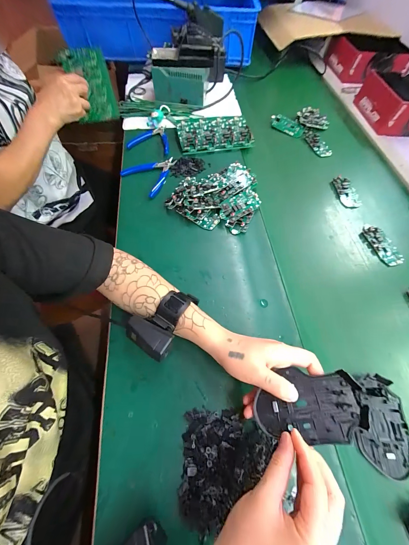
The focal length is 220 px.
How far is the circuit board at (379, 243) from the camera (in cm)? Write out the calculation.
Opposite edges: (364, 226), (398, 265)
Physical span across the view ≈ 10.7 cm
Span in the image = √((398 − 364)² + (265 − 226)²) = 52 px
Distance from the camera = focal length × physical span / span in the image = 220 × 10.7 / 52 = 45.3 cm
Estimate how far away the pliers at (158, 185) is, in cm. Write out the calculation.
Opposite edges: (176, 160), (148, 197)
Physical span across the view ≈ 10.6 cm
Span in the image = √((176 − 148)² + (197 − 160)²) = 46 px
Distance from the camera = focal length × physical span / span in the image = 220 × 10.6 / 46 = 50.7 cm
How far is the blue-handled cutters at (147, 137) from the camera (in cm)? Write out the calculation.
Opposite edges: (126, 143), (169, 151)
Physical span across the view ≈ 11.3 cm
Span in the image = √((169 − 126)² + (151 − 143)²) = 44 px
Distance from the camera = focal length × physical span / span in the image = 220 × 11.3 / 44 = 56.5 cm
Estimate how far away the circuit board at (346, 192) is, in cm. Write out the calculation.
Opposite edges: (336, 177), (355, 208)
Physical span across the view ≈ 8.8 cm
Span in the image = √((355 − 336)² + (208 − 177)²) = 36 px
Distance from the camera = focal length × physical span / span in the image = 220 × 8.8 / 36 = 53.8 cm
